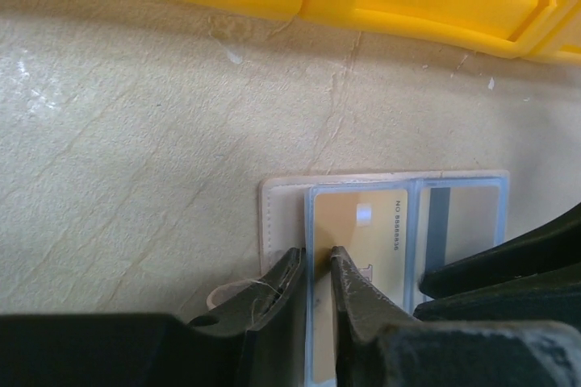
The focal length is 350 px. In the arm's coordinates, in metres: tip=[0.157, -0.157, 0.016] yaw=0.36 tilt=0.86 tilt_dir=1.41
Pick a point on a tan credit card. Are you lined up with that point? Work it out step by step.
Tan credit card: at (360, 217)
Spot straight below the gripper: (307, 250)
Error right in the picture ≈ 0.027 m
Error up in the picture ≈ 0.013 m
Picture right, in the arm's axes = (cos(yaw), sin(yaw)) = (cos(0.36), sin(0.36)) = (0.936, 0.352)
Picture up, in the arm's axes = (-sin(yaw), cos(yaw)) = (-0.352, 0.936)
Move = error right × picture right + error up × picture up = 0.027 × (0.936, 0.352) + 0.013 × (-0.352, 0.936) = (0.021, 0.022) m
Goal = tip + move = (0.157, -0.157) + (0.021, 0.022) = (0.178, -0.135) m
Length of the move = √(0.021² + 0.022²) = 0.030 m
Lined up (within 0.02 m)? 0.030 ≥ 0.02, so no
